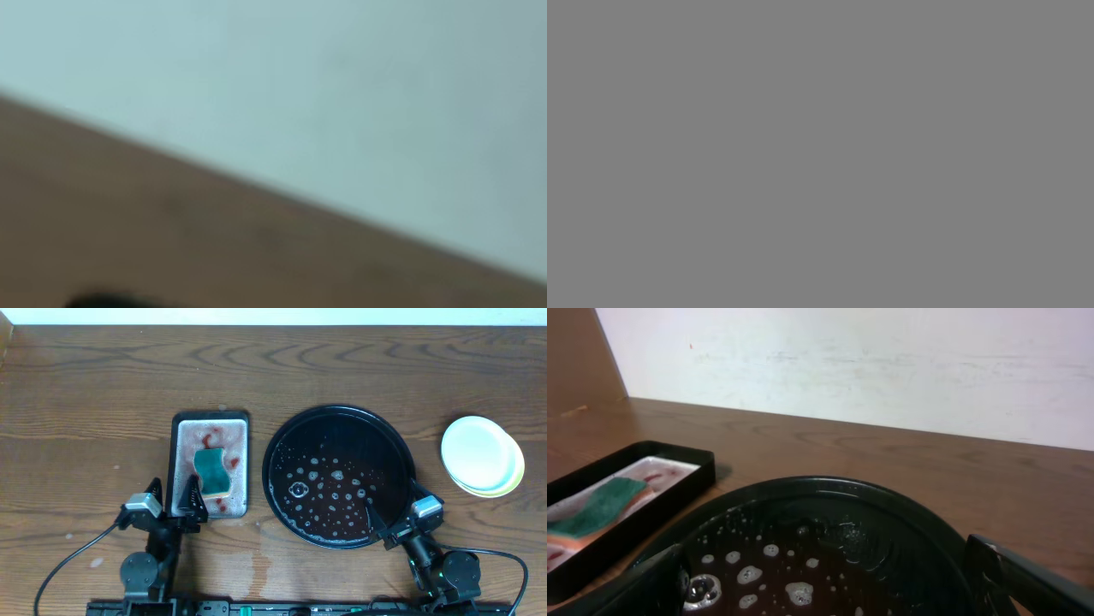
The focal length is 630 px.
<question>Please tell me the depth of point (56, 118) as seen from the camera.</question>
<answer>0.590 meters</answer>
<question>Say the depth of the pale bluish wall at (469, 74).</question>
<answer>0.588 meters</answer>
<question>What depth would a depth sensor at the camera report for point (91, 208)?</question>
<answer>0.481 meters</answer>
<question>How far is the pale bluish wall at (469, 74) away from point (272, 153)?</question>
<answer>0.202 meters</answer>
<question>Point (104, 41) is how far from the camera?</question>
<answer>0.575 meters</answer>
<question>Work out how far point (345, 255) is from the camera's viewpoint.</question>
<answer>0.560 meters</answer>
